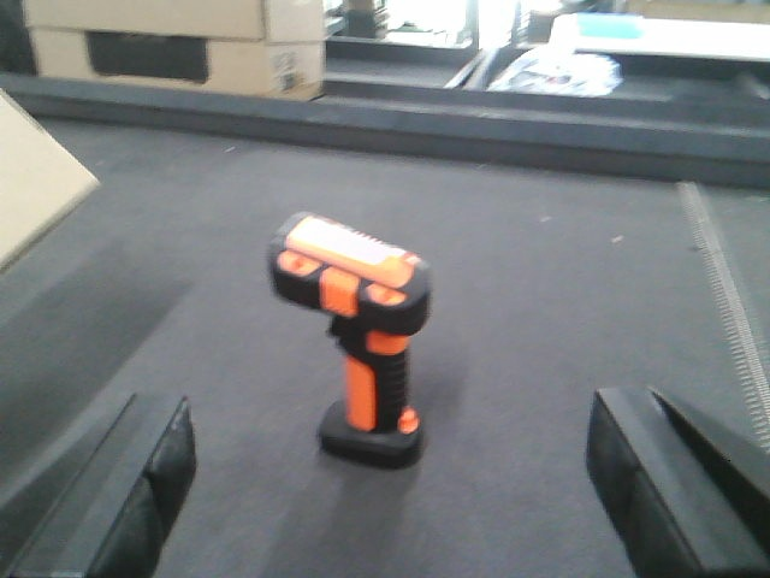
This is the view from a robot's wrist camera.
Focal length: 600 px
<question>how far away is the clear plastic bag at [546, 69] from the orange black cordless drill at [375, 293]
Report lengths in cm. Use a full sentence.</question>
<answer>Taking depth into account, the orange black cordless drill at [375, 293] and the clear plastic bag at [546, 69] are 139 centimeters apart.</answer>
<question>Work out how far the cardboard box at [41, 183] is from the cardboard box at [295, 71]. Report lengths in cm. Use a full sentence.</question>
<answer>The cardboard box at [41, 183] and the cardboard box at [295, 71] sit about 74 centimeters from each other.</answer>
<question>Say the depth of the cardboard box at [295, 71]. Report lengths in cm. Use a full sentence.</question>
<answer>The cardboard box at [295, 71] has a depth from the camera of 114 centimeters.</answer>
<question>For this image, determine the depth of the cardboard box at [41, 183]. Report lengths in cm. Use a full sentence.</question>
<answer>Relative to the camera, the cardboard box at [41, 183] sits at a depth of 48 centimeters.</answer>
